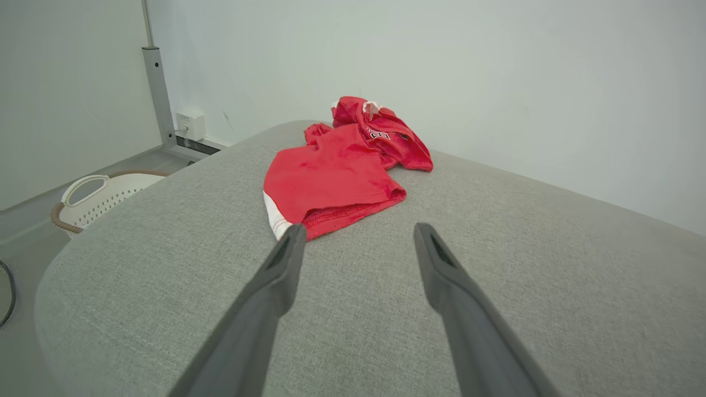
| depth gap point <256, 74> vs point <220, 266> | 24.8 inches. |
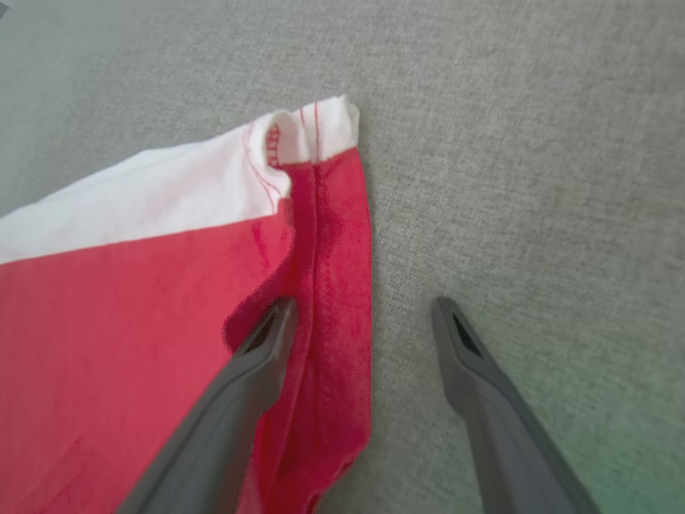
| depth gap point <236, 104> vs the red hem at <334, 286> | 1.9 inches. |
